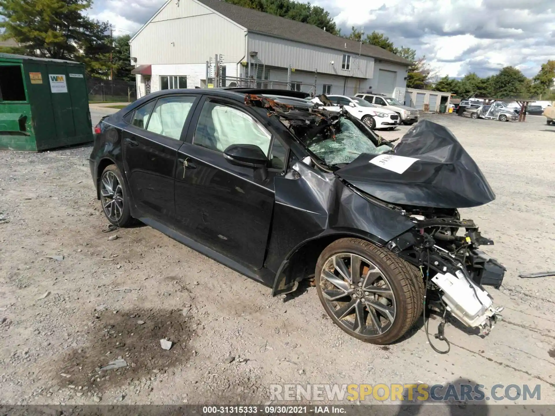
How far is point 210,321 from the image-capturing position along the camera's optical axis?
312 centimetres

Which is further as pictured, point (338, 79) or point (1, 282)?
point (338, 79)

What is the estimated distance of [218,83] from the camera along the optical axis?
2042 centimetres

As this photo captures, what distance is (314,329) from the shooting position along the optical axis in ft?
10.2

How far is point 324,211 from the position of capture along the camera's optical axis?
9.34ft

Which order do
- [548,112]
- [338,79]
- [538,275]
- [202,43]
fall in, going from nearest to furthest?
[538,275] → [548,112] → [202,43] → [338,79]

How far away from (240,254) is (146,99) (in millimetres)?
2286

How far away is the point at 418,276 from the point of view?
8.73ft

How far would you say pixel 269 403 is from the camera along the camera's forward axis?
239 centimetres

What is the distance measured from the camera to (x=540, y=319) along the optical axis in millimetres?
3342

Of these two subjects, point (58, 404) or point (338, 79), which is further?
point (338, 79)

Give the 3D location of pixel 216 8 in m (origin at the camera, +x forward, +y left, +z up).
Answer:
(28.81, 4.65, 15.07)

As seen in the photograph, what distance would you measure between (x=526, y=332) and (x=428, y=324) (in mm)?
793

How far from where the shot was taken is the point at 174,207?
3781mm

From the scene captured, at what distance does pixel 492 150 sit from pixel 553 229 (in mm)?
9539

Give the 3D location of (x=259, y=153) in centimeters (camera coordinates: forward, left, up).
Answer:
(298, 14, 43)

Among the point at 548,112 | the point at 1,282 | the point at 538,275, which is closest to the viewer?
the point at 1,282

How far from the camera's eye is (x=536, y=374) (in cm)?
270

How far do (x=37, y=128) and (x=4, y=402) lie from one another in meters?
8.44

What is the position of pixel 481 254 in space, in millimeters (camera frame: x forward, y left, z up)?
(3002, -1609, -366)

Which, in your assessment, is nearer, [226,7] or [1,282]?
[1,282]

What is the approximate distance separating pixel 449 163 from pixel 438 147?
0.93ft

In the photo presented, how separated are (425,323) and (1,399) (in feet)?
9.47
